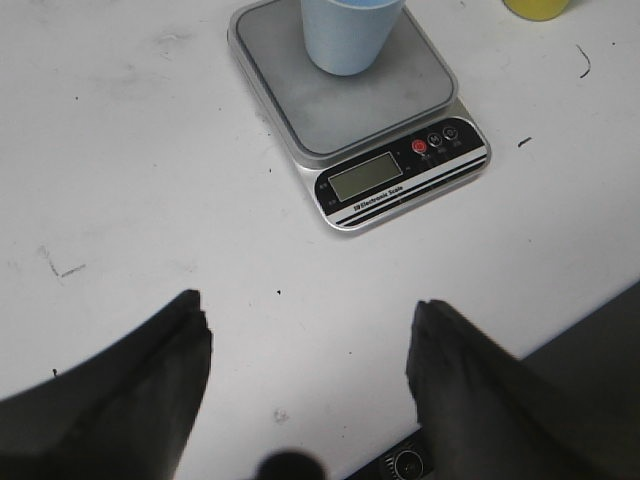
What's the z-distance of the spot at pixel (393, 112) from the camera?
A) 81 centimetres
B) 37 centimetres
B
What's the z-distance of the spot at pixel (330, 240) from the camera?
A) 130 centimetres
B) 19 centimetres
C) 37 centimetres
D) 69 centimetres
C
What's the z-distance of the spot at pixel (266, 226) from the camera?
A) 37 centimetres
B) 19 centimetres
A
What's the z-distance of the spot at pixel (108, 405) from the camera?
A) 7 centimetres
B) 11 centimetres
A
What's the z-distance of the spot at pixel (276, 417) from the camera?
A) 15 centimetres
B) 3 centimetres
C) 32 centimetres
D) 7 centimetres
C
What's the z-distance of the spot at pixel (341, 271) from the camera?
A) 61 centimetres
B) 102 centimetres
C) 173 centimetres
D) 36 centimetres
D
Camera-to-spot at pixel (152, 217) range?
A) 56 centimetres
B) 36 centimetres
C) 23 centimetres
B
